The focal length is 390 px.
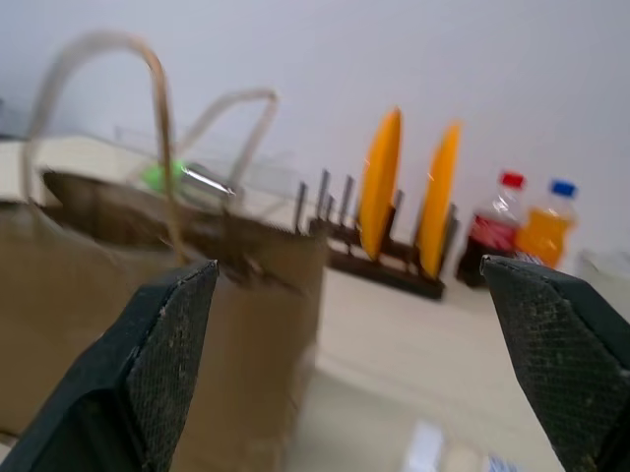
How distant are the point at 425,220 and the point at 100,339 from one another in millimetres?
412

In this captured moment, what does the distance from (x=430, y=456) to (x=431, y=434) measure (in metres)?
0.020

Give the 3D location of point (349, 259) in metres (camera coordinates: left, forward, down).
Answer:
(-0.050, 0.481, 0.030)

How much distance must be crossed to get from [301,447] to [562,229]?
0.439 m

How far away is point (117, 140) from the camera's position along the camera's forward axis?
0.755 m

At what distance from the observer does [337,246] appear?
1.803 feet

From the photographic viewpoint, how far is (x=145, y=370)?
0.061 meters

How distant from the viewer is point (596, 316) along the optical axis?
0.219ft

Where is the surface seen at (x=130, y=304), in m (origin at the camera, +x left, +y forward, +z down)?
(0.034, 0.073, 0.013)

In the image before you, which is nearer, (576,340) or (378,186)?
(576,340)

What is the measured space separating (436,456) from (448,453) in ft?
0.035

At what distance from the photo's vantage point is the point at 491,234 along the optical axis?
490mm

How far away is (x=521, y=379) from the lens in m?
0.085

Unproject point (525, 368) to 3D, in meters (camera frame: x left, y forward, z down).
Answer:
(-0.047, 0.083, 0.029)

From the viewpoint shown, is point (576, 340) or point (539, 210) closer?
point (576, 340)

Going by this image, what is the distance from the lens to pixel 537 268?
85 mm

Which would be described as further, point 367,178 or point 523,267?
point 367,178

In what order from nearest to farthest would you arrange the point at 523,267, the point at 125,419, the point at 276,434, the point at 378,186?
the point at 125,419 < the point at 523,267 < the point at 276,434 < the point at 378,186

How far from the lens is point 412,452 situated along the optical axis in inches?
9.95

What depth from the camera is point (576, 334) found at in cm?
6.7

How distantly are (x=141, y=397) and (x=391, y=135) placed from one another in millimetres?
412

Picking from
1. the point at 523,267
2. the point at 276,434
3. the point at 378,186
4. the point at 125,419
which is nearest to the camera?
the point at 125,419
